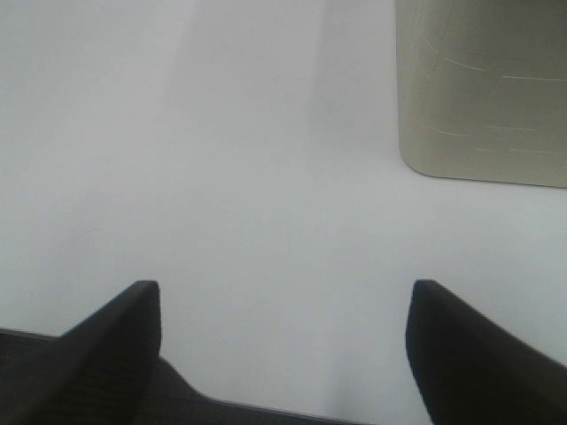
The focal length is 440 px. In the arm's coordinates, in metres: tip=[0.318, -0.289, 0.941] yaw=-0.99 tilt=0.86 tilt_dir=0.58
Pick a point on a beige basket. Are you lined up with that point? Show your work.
Beige basket: pixel (483, 89)
Where the gripper would land if lowered vertically: (275, 388)
Error right in the image ≈ 0.138 m
Error up in the image ≈ 0.177 m
Image right, in the arm's axes = (cos(yaw), sin(yaw)) = (cos(-0.99), sin(-0.99)) = (0.549, -0.836)
Image up, in the arm's axes = (-sin(yaw), cos(yaw)) = (0.836, 0.549)
Move = error right · image right + error up · image up = 0.138 · (0.549, -0.836) + 0.177 · (0.836, 0.549) = (0.224, -0.018) m
Target = tip + move = (0.318, -0.289) + (0.224, -0.018) = (0.542, -0.307) m
Length of the move = √(0.224² + (-0.018)²) = 0.225 m
Lined up (within 0.02 m)? 0.225 ≥ 0.02, so no
